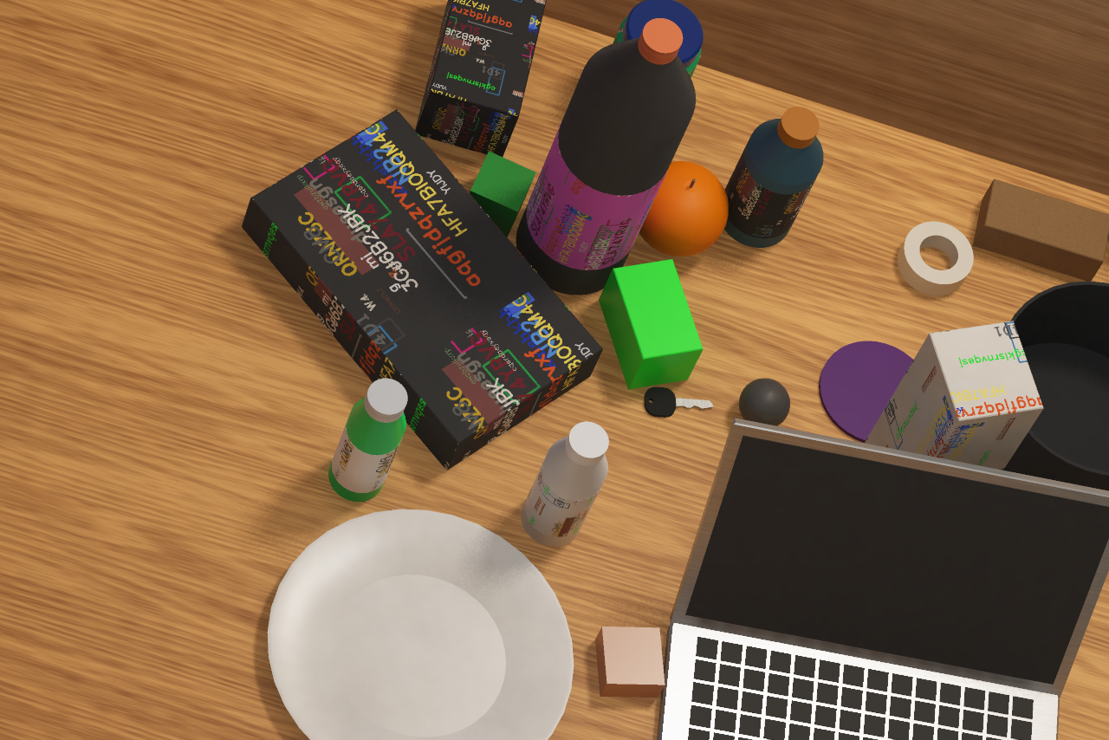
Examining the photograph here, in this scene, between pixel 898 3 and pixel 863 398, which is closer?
pixel 863 398

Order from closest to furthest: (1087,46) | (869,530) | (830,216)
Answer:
(869,530)
(830,216)
(1087,46)

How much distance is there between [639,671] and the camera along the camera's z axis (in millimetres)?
3457

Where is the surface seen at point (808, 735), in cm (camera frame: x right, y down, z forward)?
(19.0, 27.3, 347.4)

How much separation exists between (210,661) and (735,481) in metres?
0.41

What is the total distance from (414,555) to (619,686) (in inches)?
7.17

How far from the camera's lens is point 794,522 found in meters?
3.44

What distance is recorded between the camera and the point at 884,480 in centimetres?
342.2

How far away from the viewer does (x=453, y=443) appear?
349.5 cm

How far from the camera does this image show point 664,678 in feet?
11.40

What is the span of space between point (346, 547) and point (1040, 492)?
1.693 feet

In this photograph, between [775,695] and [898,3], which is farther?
[898,3]

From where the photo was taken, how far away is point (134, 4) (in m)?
3.67

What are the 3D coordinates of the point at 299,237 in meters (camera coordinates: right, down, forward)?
(-0.194, -0.101, 3.544)

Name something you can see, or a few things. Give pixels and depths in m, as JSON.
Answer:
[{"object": "plate", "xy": [418, 634], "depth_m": 3.454}, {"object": "bottle", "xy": [567, 485], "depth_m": 3.437}]

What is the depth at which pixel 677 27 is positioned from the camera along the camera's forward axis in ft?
11.11

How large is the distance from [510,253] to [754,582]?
0.33m

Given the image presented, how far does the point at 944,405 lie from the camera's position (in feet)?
11.23
